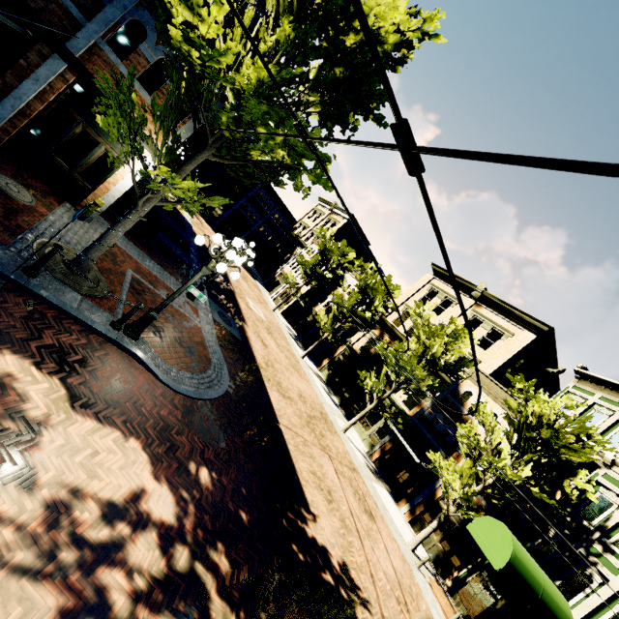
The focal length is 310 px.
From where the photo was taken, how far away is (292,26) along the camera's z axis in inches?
218

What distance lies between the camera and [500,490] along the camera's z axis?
14.4m

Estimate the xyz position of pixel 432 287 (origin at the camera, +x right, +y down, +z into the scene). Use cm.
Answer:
(1130, -199, 2836)

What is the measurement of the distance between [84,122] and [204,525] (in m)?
11.3

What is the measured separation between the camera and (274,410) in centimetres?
1304

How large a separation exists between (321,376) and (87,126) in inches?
946

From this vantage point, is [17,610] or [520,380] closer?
[17,610]

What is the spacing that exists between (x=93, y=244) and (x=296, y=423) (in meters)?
10.7

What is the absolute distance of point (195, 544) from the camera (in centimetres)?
541

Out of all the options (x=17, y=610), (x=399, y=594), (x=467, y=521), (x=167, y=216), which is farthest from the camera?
(x=167, y=216)

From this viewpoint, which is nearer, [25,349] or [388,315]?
[25,349]

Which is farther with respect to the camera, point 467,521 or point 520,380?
point 467,521

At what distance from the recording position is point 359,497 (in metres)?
14.4

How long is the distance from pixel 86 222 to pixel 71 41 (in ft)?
15.8

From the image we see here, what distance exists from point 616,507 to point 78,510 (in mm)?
19882

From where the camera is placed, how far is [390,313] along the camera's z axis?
2655 centimetres

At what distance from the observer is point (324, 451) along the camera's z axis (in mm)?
14875

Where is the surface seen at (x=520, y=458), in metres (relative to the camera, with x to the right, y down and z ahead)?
(9.98, 7.06, 14.62)

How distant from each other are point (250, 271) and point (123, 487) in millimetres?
37269

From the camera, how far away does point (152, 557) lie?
15.1 ft

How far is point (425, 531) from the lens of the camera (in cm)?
1498

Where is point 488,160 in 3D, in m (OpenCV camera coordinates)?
(0.60, -0.50, 1.03)

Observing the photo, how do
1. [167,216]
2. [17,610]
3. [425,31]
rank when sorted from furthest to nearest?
[167,216] > [425,31] > [17,610]
